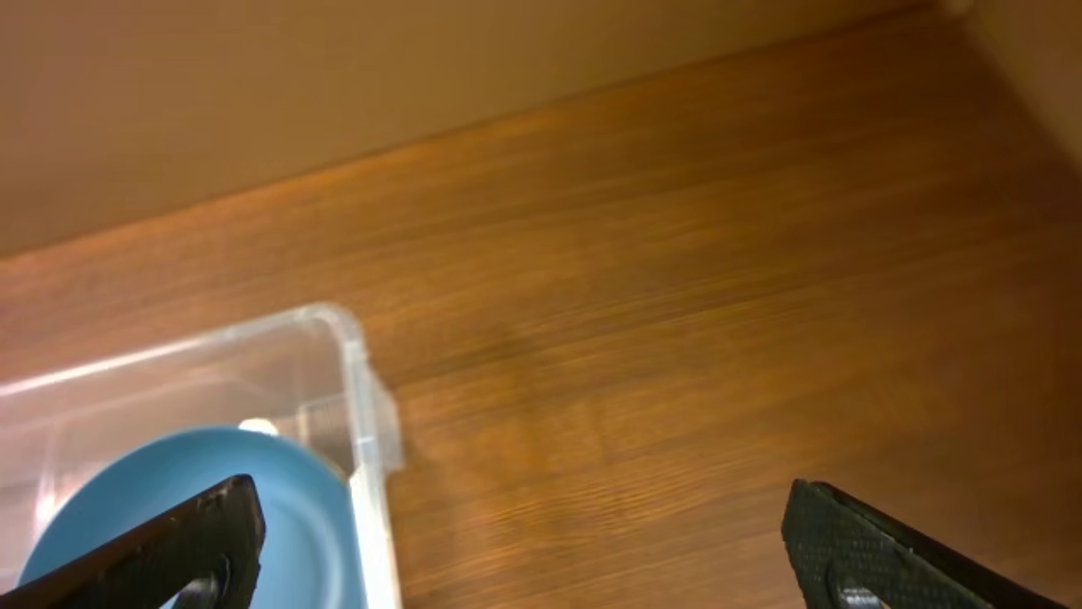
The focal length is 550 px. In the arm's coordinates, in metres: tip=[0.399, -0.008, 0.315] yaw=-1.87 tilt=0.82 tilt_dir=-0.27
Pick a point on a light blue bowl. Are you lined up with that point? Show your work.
Light blue bowl: pixel (310, 572)
Where the gripper would land if lowered straight down: (548, 525)
Gap right in the image ≈ -0.160 m
Gap up in the image ≈ -0.033 m
Image right, in the arm's axes = (cos(yaw), sin(yaw)) = (cos(-1.87), sin(-1.87)) = (-0.295, -0.956)
Image up, in the arm's axes = (-sin(yaw), cos(yaw)) = (0.956, -0.295)
Move = gap right · image right + gap up · image up = -0.160 · (-0.295, -0.956) + (-0.033) · (0.956, -0.295) = (0.016, 0.163) m
Target = tip + move = (0.399, -0.008) + (0.016, 0.163) = (0.415, 0.155) m
Length of the move = √(0.016² + 0.163²) = 0.164 m
Lined up (within 0.02 m)? 0.164 ≥ 0.02, so no
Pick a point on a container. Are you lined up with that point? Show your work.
Container: pixel (273, 374)
Where the gripper would land if lowered straight down: (548, 525)
Gap right in the image ≈ -0.185 m
Gap up in the image ≈ 0.090 m
Image right, in the arm's axes = (cos(yaw), sin(yaw)) = (cos(-1.87), sin(-1.87)) = (-0.295, -0.956)
Image up, in the arm's axes = (-sin(yaw), cos(yaw)) = (0.956, -0.295)
Move = gap right · image right + gap up · image up = -0.185 · (-0.295, -0.956) + 0.090 · (0.956, -0.295) = (0.141, 0.150) m
Target = tip + move = (0.399, -0.008) + (0.141, 0.150) = (0.540, 0.142) m
Length of the move = √(0.141² + 0.150²) = 0.206 m
Lined up (within 0.02 m)? 0.206 ≥ 0.02, so no
